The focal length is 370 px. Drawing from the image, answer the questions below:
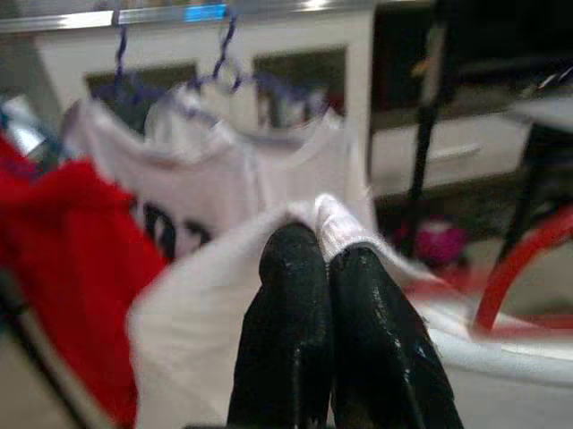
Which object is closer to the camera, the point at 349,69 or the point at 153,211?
the point at 153,211

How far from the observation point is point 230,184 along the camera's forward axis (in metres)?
0.433

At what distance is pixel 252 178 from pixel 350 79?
0.624 metres

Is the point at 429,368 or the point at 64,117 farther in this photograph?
the point at 64,117

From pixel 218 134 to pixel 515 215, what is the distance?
71.5 cm

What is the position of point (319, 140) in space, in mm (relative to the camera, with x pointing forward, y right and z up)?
(458, 39, 94)

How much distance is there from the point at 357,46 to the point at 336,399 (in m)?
0.947

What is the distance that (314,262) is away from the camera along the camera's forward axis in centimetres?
7.5

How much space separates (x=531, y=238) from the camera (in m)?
0.122

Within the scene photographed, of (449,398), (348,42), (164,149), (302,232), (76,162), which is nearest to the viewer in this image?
(449,398)

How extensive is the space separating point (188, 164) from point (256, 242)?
36.3 cm

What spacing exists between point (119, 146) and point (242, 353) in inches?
19.24

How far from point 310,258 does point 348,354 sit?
2.0cm

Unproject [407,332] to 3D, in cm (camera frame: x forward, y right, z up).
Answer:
(6.3, 2.1, -2.0)

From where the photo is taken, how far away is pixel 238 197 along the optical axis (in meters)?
0.436

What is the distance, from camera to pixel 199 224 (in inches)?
19.20

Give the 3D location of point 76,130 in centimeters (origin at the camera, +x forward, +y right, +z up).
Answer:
(51.1, -29.9, 11.9)

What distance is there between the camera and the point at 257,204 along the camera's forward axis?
43.0 cm

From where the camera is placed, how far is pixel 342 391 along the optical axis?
6.8 centimetres

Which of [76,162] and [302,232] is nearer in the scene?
[302,232]

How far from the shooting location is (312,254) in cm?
7.8

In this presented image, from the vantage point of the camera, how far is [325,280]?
0.241 feet

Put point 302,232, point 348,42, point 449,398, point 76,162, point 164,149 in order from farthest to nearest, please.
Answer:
point 348,42, point 164,149, point 76,162, point 302,232, point 449,398
